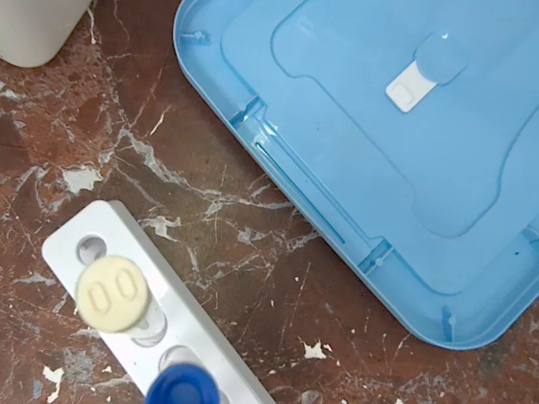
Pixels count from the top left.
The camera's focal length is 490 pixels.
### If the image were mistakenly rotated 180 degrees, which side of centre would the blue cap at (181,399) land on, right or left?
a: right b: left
a

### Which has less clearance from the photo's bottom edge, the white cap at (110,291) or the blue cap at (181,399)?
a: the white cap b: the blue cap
b

